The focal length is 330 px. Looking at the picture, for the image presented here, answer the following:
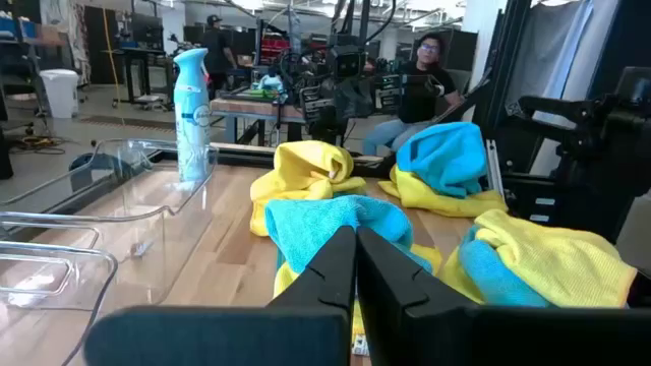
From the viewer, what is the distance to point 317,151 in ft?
1.651

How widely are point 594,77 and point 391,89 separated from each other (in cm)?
50.2

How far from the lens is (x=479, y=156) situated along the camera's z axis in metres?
0.601

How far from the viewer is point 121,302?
31.9cm

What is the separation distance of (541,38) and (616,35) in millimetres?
146

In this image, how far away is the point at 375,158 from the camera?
2.651 ft

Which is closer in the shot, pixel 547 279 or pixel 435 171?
pixel 547 279

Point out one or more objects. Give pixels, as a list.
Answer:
- seated person (422, 69)

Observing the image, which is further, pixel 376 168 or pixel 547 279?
pixel 376 168

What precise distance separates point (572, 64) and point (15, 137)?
4.654 m

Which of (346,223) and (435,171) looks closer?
(346,223)

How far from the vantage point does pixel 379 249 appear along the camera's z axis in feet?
0.279

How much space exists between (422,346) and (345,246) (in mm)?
38

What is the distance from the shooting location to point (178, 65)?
2.049ft

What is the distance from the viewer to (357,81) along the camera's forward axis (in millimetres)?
560

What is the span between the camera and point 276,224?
330 millimetres

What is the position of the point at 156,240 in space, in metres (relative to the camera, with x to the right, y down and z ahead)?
(-0.223, 0.070, 0.425)

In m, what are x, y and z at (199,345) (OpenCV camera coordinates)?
(-0.014, 0.017, 0.035)
